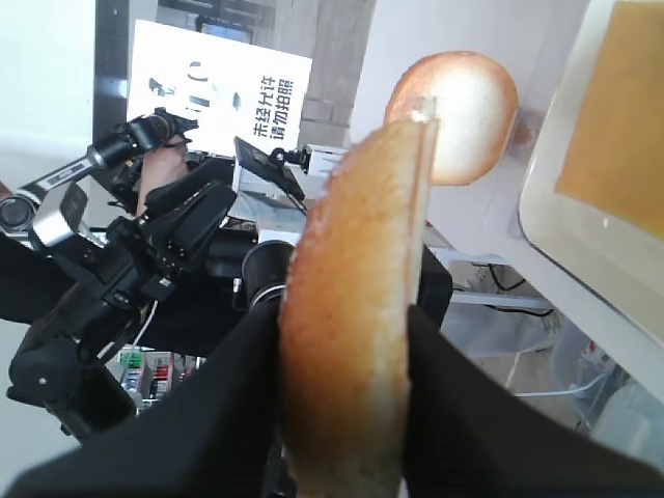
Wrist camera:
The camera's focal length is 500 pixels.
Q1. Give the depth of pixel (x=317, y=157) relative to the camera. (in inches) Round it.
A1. Approx. 49 inches

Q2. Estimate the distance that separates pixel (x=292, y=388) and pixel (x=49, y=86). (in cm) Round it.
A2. Approx. 416 centimeters

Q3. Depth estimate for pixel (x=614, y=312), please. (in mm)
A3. Approx. 270 millimeters

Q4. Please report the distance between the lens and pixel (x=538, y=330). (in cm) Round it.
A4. Approx. 147 centimeters

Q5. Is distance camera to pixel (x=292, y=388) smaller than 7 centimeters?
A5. No

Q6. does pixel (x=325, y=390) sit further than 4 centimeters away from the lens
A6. Yes

